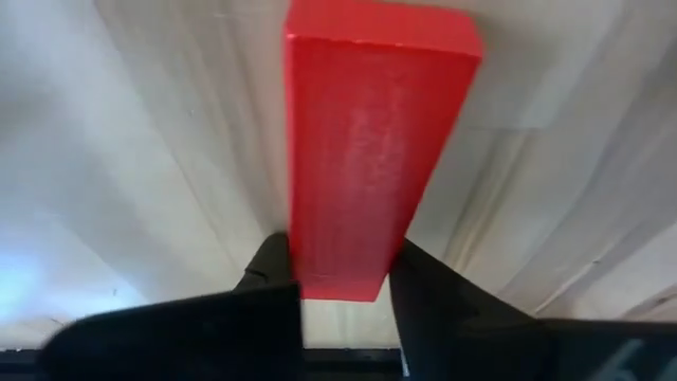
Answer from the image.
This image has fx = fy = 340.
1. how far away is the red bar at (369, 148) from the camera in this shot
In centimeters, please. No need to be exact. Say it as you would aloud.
six centimetres
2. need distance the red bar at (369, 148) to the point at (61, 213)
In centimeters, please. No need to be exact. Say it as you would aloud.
nine centimetres
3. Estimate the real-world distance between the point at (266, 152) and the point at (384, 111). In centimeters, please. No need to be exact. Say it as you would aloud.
three centimetres
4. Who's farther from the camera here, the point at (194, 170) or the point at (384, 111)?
the point at (194, 170)
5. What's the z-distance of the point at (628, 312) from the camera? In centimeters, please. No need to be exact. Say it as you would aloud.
fifteen centimetres
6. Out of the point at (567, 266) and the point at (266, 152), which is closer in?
the point at (266, 152)
